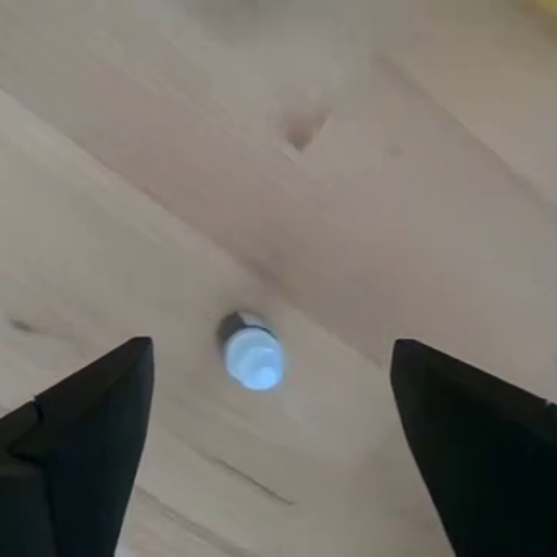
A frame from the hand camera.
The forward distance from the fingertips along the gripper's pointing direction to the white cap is 0.043 m.
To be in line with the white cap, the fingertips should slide 0.004 m to the left.
